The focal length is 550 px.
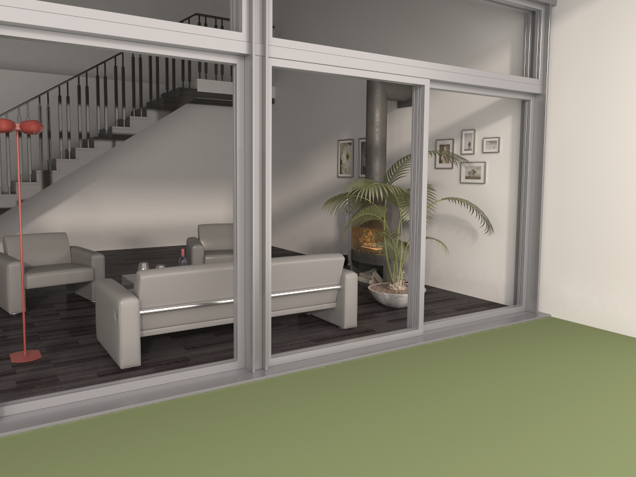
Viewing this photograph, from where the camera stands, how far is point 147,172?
1008cm

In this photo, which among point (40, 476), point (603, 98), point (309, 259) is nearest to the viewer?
point (40, 476)

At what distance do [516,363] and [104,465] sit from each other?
116 inches

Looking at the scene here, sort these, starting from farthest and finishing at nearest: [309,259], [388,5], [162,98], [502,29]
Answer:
[162,98]
[388,5]
[502,29]
[309,259]

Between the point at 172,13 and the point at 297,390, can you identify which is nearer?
the point at 297,390

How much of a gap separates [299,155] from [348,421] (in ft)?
22.4

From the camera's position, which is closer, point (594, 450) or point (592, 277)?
point (594, 450)

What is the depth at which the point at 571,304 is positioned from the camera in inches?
211

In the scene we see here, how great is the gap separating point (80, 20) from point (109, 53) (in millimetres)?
8078

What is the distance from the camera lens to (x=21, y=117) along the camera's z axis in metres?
8.92

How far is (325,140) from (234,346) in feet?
17.7

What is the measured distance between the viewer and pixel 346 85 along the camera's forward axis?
8.35 meters

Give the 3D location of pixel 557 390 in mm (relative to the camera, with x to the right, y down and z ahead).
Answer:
(1588, 1153, 3651)

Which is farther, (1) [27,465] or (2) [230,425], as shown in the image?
(2) [230,425]

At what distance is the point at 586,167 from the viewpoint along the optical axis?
17.0 ft

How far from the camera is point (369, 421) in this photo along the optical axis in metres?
3.18

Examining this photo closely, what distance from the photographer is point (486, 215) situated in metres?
5.77

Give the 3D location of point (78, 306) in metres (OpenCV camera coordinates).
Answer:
(-2.51, 0.94, 5.77)

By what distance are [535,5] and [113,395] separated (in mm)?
4960

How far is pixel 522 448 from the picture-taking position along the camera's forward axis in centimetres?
289

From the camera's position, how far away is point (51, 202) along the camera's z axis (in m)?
9.25

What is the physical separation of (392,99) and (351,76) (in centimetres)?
290

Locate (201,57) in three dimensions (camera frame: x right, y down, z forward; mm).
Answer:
(-767, -1052, 3625)
